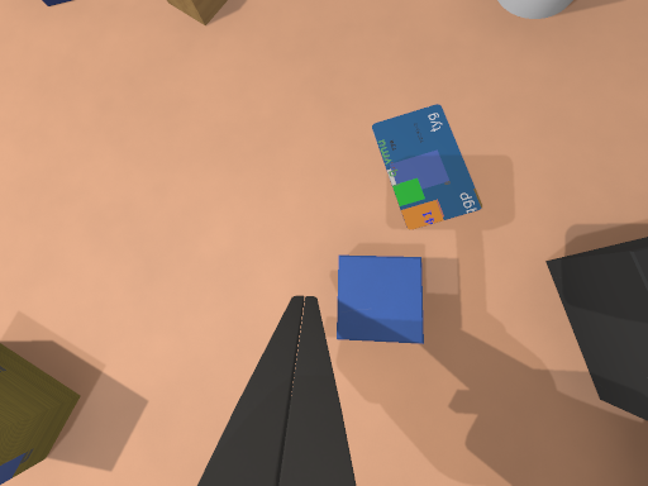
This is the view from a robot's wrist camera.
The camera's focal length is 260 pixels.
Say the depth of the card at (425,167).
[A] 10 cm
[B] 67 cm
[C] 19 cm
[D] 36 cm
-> C
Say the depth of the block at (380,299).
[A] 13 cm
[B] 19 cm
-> A
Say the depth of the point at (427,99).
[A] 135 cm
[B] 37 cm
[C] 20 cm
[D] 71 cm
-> C
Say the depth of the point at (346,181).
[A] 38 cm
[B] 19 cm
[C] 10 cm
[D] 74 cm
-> B
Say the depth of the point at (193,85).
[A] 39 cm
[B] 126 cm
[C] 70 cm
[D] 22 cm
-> D
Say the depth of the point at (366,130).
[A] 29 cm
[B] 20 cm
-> B
